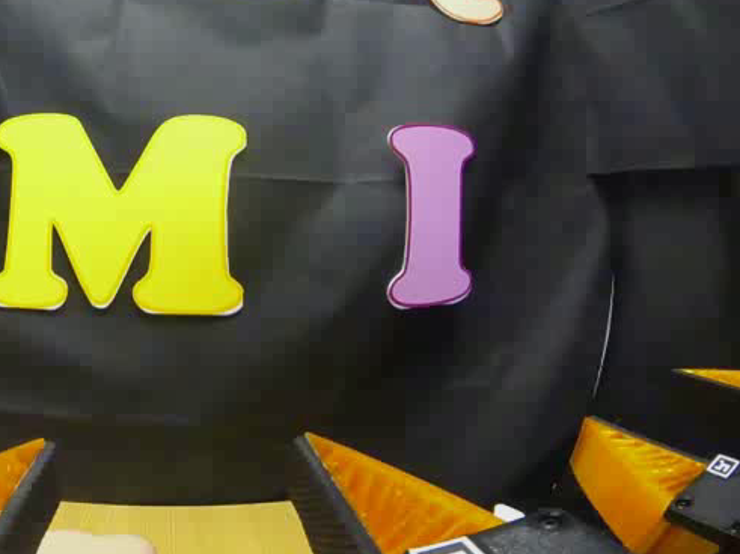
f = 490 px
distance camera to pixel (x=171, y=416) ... 56 cm
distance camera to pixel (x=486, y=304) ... 77 cm
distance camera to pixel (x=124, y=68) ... 52 cm
